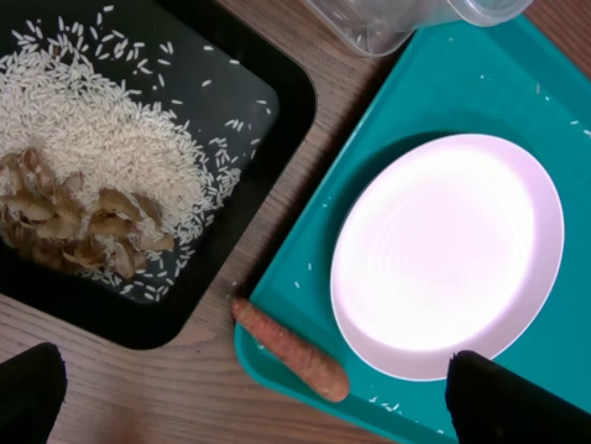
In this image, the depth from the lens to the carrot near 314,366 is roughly 276 mm.
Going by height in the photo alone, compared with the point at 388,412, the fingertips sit higher.
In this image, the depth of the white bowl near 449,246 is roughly 299 mm.
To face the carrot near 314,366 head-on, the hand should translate 40 mm right and 137 mm down.
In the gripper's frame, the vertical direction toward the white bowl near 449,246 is down.
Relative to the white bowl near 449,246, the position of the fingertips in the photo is lower.
